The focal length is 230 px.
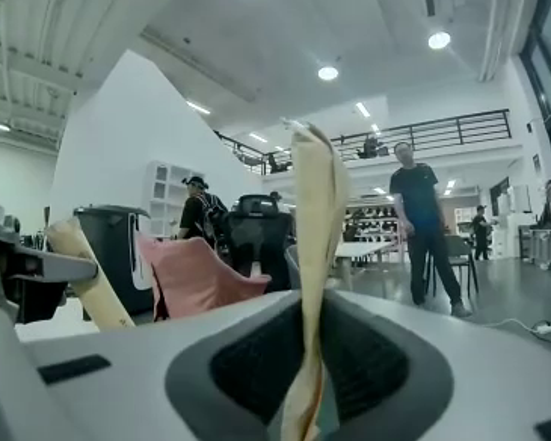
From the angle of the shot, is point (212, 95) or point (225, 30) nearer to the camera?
point (225, 30)

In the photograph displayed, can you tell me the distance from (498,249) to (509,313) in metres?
4.070

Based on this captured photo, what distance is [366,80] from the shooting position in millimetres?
5435

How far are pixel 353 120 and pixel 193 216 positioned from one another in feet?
19.521

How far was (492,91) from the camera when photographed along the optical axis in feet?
11.299

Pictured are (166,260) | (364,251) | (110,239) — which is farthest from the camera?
(110,239)

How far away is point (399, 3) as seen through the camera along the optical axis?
295.0 centimetres

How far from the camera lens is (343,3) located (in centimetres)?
336.4

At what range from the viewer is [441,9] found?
2498mm

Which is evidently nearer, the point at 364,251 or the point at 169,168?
the point at 364,251

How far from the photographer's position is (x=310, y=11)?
3.702 m

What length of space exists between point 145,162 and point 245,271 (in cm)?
265.9

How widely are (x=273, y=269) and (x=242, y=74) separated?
658.5 cm

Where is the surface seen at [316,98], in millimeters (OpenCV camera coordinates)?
(1245, -3927, 6596)

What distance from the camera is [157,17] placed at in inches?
162.81

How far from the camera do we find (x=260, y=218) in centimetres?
168.0

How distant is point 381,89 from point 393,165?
2.478 m

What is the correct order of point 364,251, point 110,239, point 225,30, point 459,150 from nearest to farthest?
point 364,251
point 110,239
point 459,150
point 225,30

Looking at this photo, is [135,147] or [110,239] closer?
[110,239]

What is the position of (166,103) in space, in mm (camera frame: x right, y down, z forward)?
(-1935, -1921, 3480)

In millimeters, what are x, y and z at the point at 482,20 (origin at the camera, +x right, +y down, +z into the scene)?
(4202, -4057, 2361)

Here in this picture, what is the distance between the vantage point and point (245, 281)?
4.286 feet

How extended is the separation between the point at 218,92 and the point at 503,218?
9.161m
